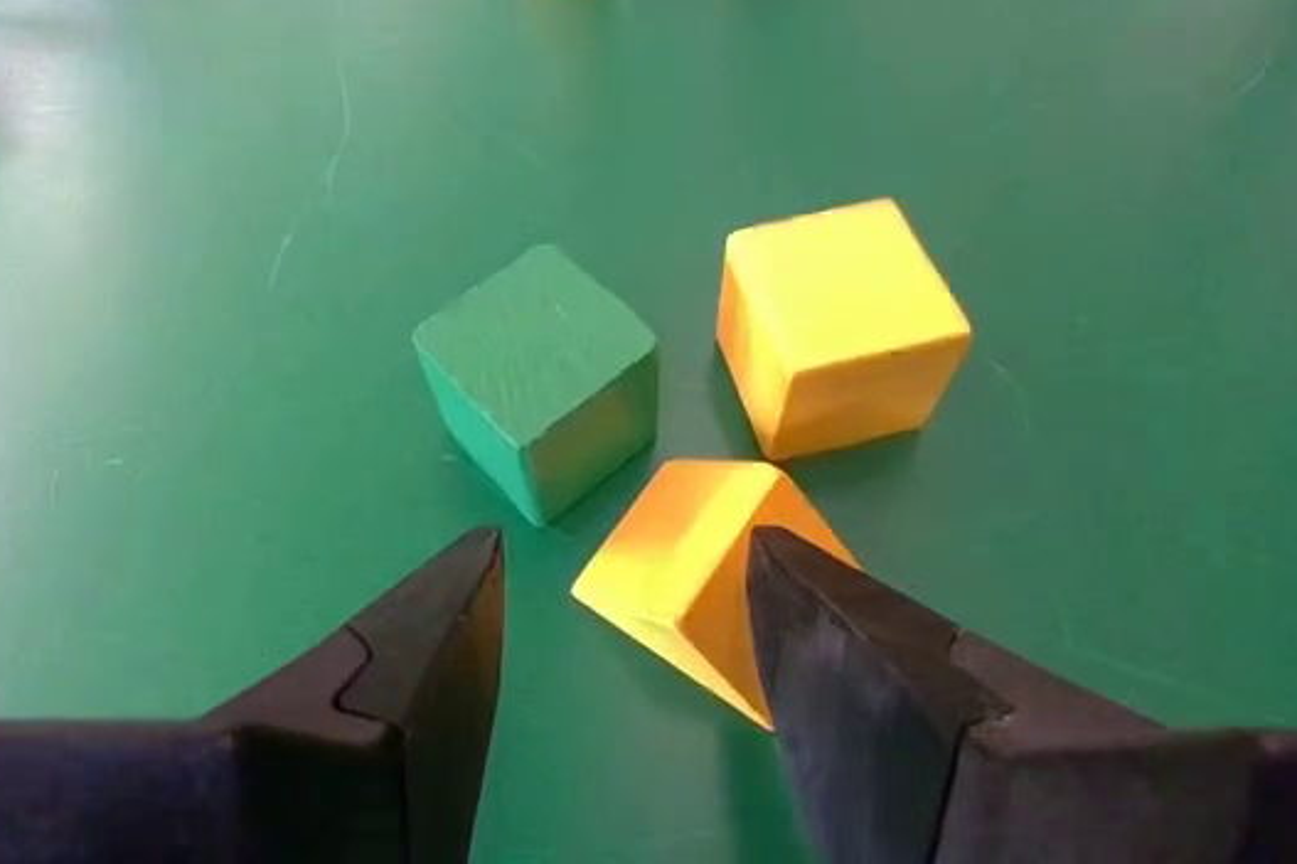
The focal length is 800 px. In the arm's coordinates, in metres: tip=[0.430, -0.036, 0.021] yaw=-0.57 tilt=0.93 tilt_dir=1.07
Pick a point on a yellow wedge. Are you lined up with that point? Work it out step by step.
Yellow wedge: at (692, 564)
Where the gripper would land if lowered straight down: (637, 595)
Error right in the image ≈ 0.008 m
Error up in the image ≈ 0.003 m
Image right, in the arm's axes = (cos(yaw), sin(yaw)) = (cos(-0.57), sin(-0.57)) = (0.842, -0.540)
Image up, in the arm's axes = (-sin(yaw), cos(yaw)) = (0.540, 0.842)
Move = error right × image right + error up × image up = 0.008 × (0.842, -0.540) + 0.003 × (0.540, 0.842) = (0.008, -0.002) m
New position = tip + move = (0.430, -0.036) + (0.008, -0.002) = (0.438, -0.038) m
Distance to move = √(0.008² + (-0.002)²) = 0.008 m
Lined up (within 0.02 m)? 0.008 < 0.02, so yes
